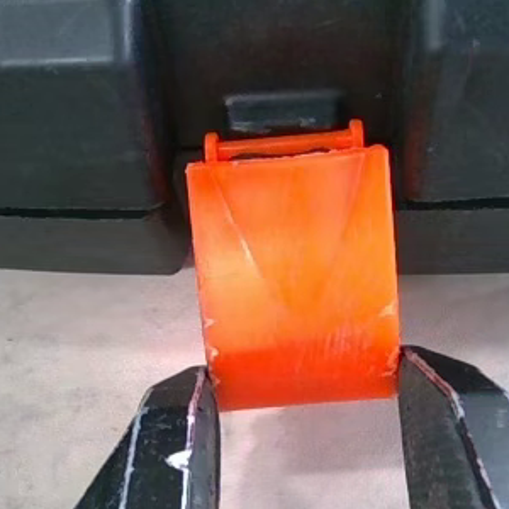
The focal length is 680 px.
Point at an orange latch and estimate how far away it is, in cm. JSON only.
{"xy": [290, 270], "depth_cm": 8.8}
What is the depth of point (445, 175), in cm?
9.4
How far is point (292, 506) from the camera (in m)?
0.106
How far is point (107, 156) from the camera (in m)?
0.092
